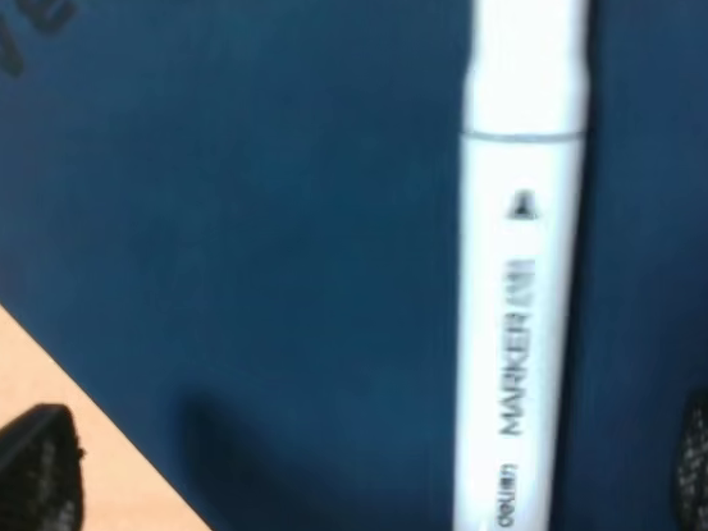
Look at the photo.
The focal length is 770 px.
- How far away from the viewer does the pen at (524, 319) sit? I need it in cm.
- ~11.6 cm
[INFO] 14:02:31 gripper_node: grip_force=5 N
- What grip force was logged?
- The logged grip force was 5 N.
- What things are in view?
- White marker, dark blue flat surface, pale tabletop, black gripper tips
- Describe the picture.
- A white marker lies on a flat, dark blue surface with a straight edge, with a pale orange tabletop showing at the lower left and black gripper tips at the sides.
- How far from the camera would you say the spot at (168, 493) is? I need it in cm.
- ~18.6 cm
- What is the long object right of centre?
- It is a white marker.
